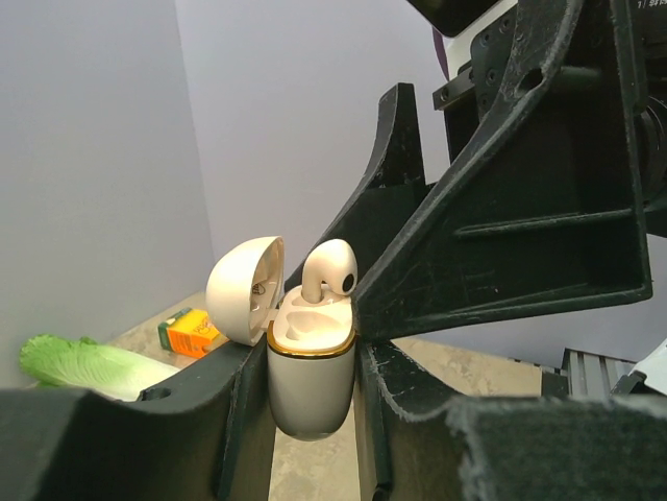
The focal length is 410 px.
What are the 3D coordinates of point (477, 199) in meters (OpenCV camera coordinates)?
(0.037, -0.015, 0.110)

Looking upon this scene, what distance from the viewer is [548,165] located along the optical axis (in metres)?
0.12

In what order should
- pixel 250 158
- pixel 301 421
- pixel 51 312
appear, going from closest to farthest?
pixel 301 421 < pixel 51 312 < pixel 250 158

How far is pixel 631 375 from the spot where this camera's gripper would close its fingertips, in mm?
342

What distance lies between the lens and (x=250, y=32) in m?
0.71

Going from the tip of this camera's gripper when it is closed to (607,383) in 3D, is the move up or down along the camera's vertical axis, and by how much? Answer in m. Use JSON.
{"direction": "down", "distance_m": 0.160}

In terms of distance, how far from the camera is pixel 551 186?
0.12 metres

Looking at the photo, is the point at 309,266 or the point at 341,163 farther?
the point at 341,163

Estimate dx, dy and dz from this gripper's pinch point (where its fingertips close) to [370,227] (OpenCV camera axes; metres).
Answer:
(0.022, -0.036, 0.034)

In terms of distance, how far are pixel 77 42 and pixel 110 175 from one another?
0.670 feet

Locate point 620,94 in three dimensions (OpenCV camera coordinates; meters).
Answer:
(0.074, -0.042, 0.106)

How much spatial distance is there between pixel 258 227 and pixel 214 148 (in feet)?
0.61

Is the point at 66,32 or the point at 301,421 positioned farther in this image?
the point at 66,32

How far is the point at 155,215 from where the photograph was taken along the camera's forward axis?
30.87 inches

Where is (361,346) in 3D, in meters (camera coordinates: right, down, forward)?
(0.006, 0.024, 0.107)

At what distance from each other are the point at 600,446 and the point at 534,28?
12.1cm

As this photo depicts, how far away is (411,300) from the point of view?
0.342ft

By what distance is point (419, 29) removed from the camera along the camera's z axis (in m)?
0.59

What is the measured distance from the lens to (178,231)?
840 mm

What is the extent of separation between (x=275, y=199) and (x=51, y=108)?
1.259 ft

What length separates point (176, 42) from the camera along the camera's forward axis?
0.77 metres

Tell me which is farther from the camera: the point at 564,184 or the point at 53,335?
the point at 53,335

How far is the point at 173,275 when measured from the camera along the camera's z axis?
84.1 cm

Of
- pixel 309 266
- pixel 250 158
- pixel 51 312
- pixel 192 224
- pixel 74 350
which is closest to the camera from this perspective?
pixel 309 266

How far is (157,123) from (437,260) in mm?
790

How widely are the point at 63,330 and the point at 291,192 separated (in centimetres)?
45.0

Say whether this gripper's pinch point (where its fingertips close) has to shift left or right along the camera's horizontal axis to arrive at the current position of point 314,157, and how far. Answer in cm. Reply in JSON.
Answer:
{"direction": "left", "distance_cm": 3.9}
